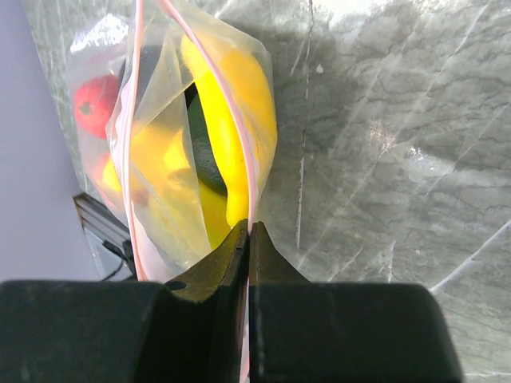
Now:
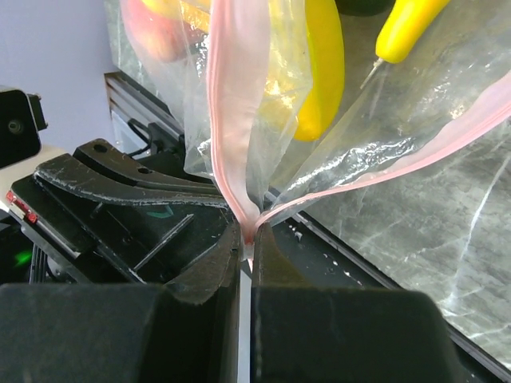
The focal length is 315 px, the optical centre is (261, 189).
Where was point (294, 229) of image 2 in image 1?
hidden
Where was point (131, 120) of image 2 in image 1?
[105, 242]
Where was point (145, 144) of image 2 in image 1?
[121, 259]
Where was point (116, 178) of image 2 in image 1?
hidden
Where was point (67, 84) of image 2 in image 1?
[39, 215]
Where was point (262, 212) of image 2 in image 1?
moved
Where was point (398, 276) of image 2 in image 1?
hidden
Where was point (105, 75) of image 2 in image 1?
[74, 198]
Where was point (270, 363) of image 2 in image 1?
on the gripper
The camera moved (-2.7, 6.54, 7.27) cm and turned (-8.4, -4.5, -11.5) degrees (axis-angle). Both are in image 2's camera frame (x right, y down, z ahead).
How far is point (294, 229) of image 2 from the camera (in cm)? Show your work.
Match in image 1: hidden, so can't triangulate
Estimated depth ≈ 30.7 cm
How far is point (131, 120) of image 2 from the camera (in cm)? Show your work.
Match in image 1: (105, 242)
Lens distortion: small
With the camera's turn undone = (105, 242) rotated by (8.4, 4.5, 11.5) degrees = (133, 166)
Parallax in y = 166 − 120 = 46 px
Pixels from centre = 166 − 189 = -23 px
Depth = (focal length × move down − pixels from centre × move ahead) / parallax = (315 × 6.54 − (-23) × 7.27) / 46 = (2060.1 − (-167.21)) / 46 = 2227.31 / 46 = 48.4 cm
